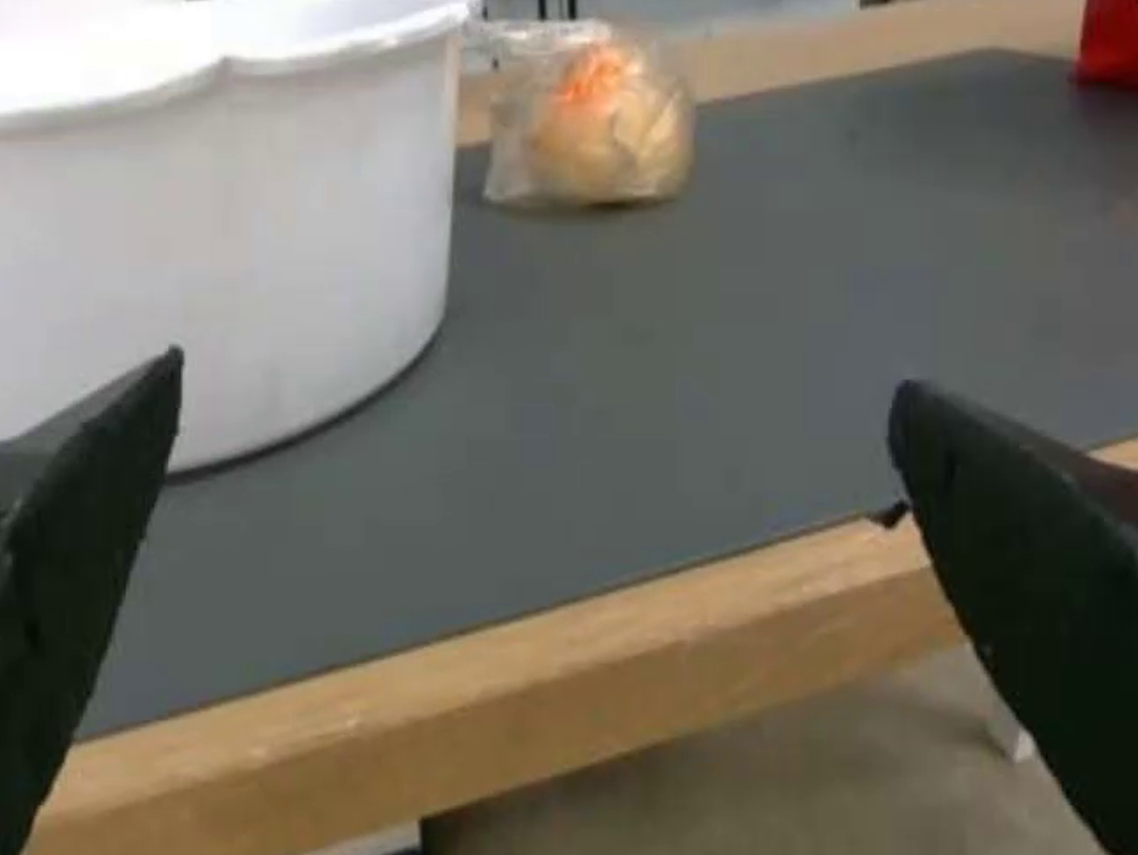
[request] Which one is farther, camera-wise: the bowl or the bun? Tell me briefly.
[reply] Farther: the bun
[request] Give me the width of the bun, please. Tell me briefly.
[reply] 0.104 metres wide.
